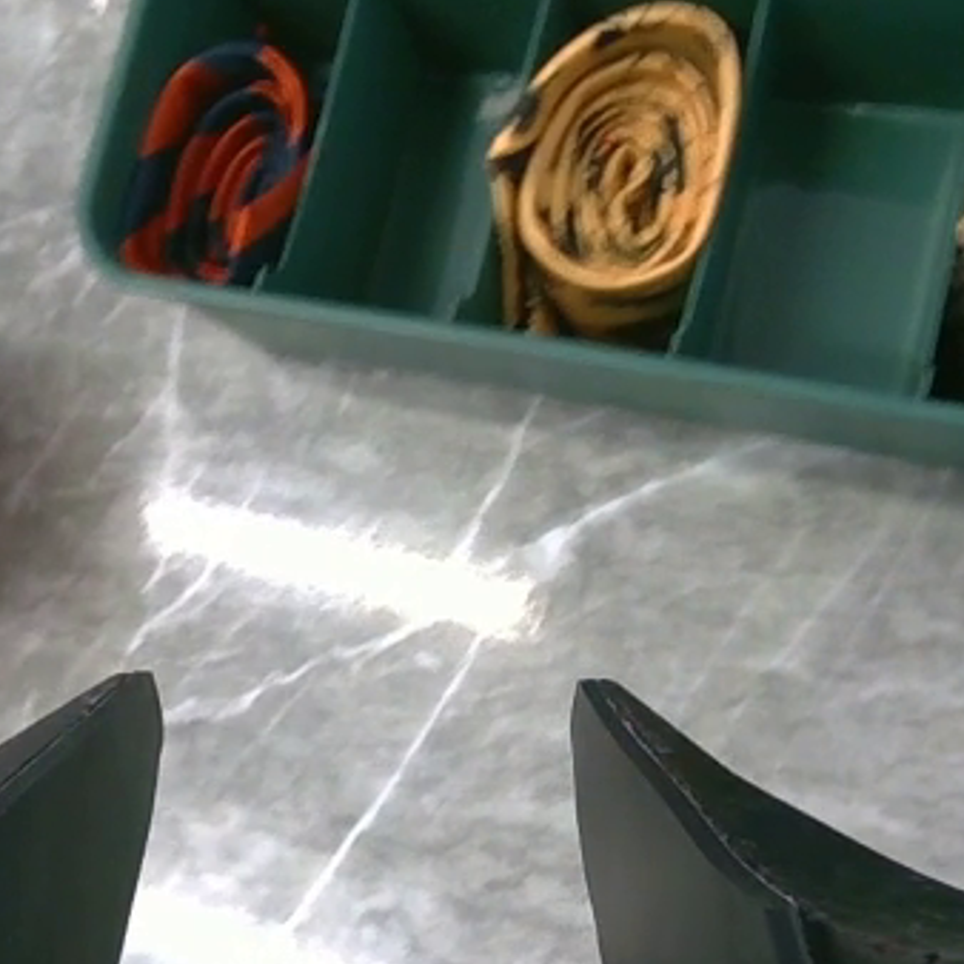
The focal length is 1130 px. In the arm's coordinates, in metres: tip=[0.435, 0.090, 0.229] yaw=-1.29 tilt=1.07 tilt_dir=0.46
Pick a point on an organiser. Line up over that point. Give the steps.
Organiser: at (879, 7)
Spot straight below the gripper: (602, 734)
Error right in the picture ≈ 0.089 m
Error up in the picture ≈ 0.190 m
Picture right, in the arm's axes = (cos(yaw), sin(yaw)) = (cos(-1.29), sin(-1.29)) = (0.277, -0.961)
Picture up, in the arm's axes = (-sin(yaw), cos(yaw)) = (0.961, 0.277)
Move = error right × picture right + error up × picture up = 0.089 × (0.277, -0.961) + 0.190 × (0.961, 0.277) = (0.207, -0.033) m
New position = tip + move = (0.435, 0.090) + (0.207, -0.033) = (0.642, 0.057) m
Length of the move = √(0.207² + (-0.033)²) = 0.210 m
Already lined up (within 0.02 m)? 0.210 ≥ 0.02, so no
